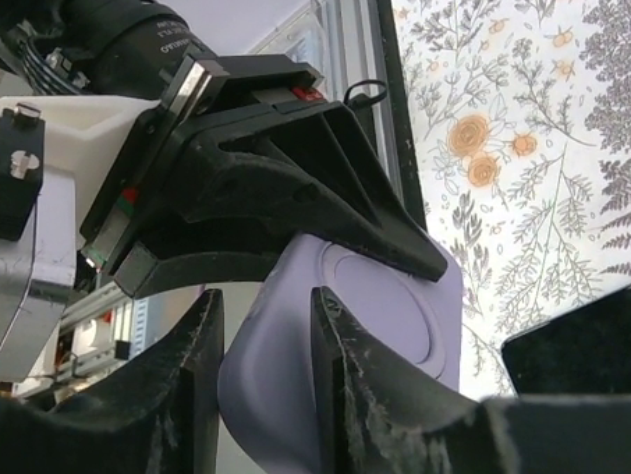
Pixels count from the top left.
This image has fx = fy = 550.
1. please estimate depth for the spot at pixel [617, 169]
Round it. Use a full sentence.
Relative to the camera, the spot at pixel [617, 169] sits at a depth of 40 centimeters.
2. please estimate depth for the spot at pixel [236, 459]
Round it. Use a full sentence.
Relative to the camera, the spot at pixel [236, 459] sits at a depth of 59 centimeters.
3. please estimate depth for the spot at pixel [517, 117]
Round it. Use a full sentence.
Relative to the camera, the spot at pixel [517, 117] sits at a depth of 47 centimeters.
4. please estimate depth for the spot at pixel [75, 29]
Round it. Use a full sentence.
Relative to the camera, the spot at pixel [75, 29] sits at a depth of 17 centimeters.
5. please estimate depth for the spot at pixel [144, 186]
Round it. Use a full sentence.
Relative to the camera, the spot at pixel [144, 186] sits at a depth of 15 centimeters.
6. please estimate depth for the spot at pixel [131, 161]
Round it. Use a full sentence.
Relative to the camera, the spot at pixel [131, 161] sits at a depth of 15 centimeters.
